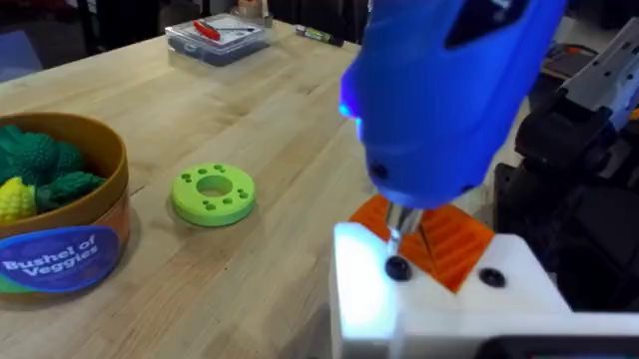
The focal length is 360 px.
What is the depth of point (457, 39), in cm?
8.0
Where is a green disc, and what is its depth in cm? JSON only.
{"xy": [214, 187], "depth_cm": 41.1}
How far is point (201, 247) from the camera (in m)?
0.351
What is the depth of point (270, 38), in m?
0.863
